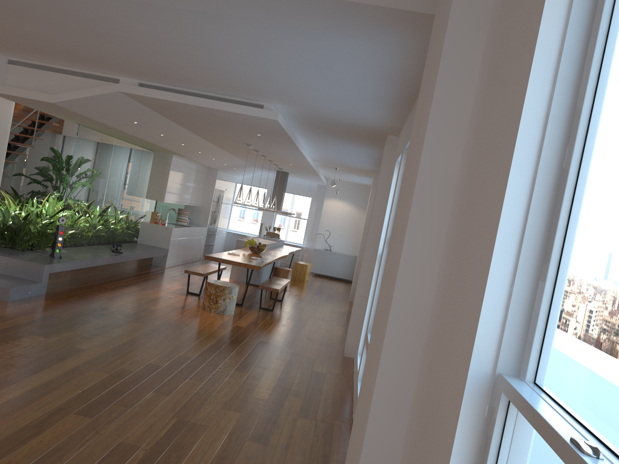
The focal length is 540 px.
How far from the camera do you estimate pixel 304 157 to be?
352 inches

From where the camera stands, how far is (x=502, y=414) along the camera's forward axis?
3.49ft

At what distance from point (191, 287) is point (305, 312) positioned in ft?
6.55

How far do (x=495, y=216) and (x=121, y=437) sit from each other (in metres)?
3.01

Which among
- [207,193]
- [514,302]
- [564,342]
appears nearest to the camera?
[564,342]

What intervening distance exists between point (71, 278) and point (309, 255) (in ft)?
28.1

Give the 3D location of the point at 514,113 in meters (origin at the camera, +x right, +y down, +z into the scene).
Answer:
(0.44, -0.25, 1.16)

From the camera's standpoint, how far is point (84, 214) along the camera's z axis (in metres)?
8.61

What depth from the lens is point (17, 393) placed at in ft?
12.1

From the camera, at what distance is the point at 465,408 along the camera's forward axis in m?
1.11

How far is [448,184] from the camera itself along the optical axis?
1.71m

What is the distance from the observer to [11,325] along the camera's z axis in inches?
202

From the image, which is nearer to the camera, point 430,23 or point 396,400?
point 396,400

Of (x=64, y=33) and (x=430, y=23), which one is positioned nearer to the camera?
(x=430, y=23)

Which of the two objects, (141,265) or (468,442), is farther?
(141,265)

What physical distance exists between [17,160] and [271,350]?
7.40 meters

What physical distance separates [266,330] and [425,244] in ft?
18.2

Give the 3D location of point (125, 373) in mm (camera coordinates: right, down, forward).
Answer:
(-1530, 1178, 4455)

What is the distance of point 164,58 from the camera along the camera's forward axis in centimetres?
476

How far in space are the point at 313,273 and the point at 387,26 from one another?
41.0 feet

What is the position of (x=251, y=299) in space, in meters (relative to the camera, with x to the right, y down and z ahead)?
(-0.98, 1.15, 9.06)

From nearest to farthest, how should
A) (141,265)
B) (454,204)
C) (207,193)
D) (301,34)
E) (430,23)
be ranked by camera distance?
(454,204)
(430,23)
(301,34)
(141,265)
(207,193)

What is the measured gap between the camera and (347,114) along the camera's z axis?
5.64 metres
